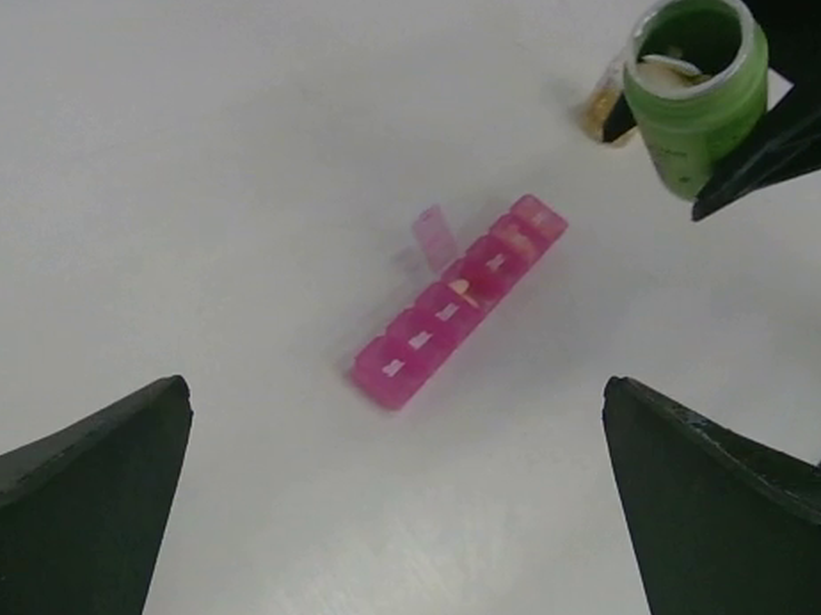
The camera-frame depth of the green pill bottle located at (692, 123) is 25 centimetres.
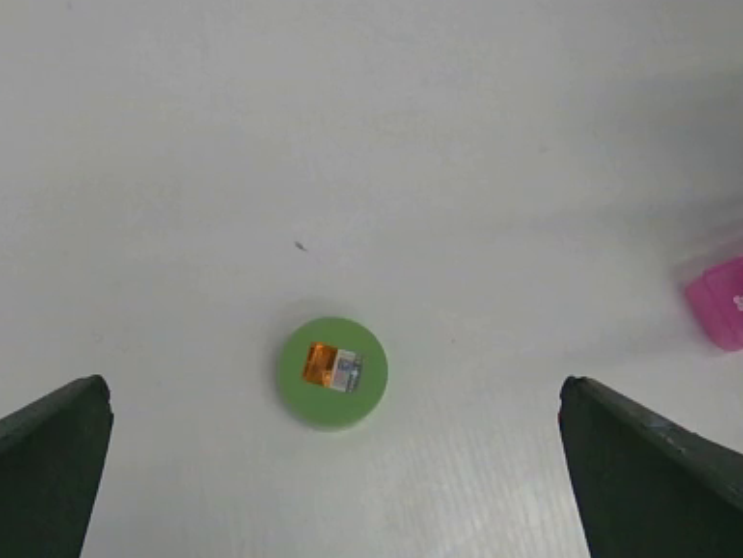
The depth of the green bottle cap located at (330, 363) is 33 centimetres.
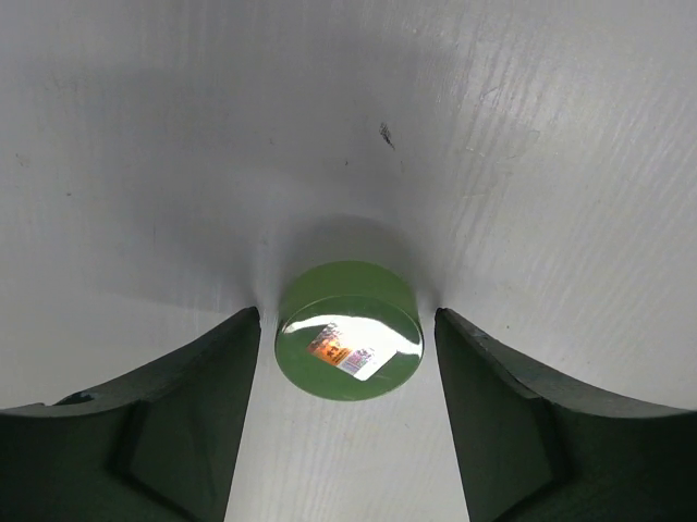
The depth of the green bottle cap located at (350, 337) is 14 centimetres.
